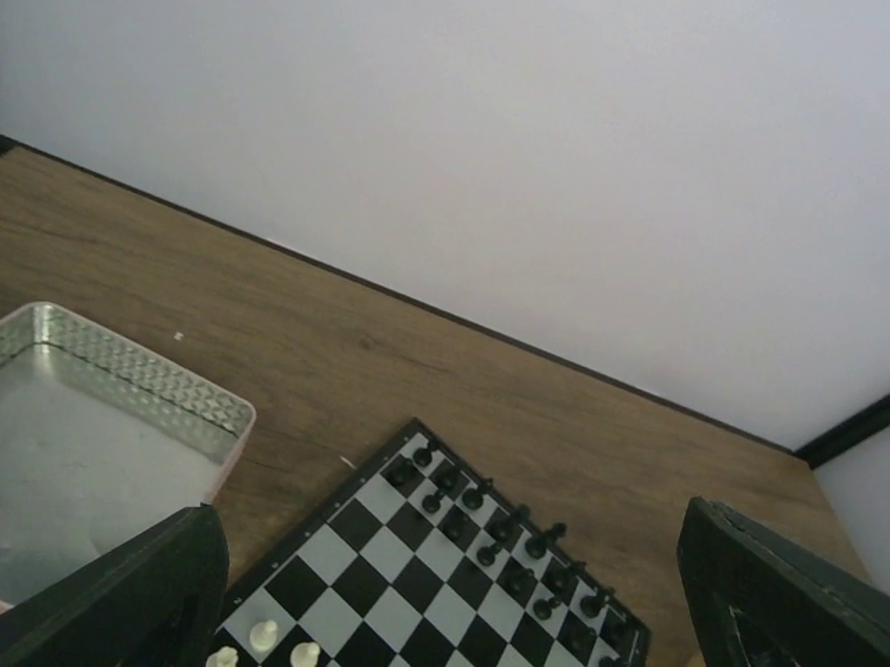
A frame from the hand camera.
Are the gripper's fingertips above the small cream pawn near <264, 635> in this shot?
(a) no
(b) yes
b

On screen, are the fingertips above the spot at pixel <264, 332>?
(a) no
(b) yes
a

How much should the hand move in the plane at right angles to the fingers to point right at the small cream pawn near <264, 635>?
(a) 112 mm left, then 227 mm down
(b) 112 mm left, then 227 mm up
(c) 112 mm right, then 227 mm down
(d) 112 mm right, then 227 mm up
a

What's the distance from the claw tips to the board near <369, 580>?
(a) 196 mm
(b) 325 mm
b

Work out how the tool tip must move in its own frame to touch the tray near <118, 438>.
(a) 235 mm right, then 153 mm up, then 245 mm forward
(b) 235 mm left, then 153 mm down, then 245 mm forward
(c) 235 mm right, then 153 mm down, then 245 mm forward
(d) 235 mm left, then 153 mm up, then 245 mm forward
b

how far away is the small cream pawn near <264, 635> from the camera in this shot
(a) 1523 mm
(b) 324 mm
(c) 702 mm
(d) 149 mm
b

